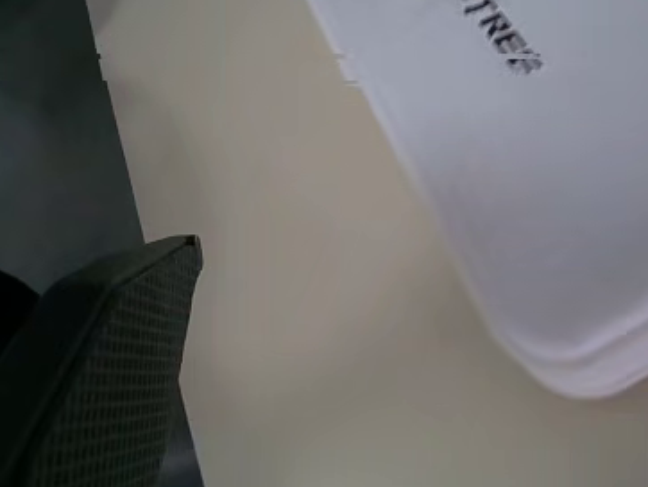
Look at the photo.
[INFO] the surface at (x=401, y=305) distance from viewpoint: 19 cm
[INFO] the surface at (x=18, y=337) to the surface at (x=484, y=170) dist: 11 cm
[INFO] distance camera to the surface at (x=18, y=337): 7 cm
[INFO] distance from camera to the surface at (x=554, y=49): 16 cm
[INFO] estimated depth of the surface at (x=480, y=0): 18 cm
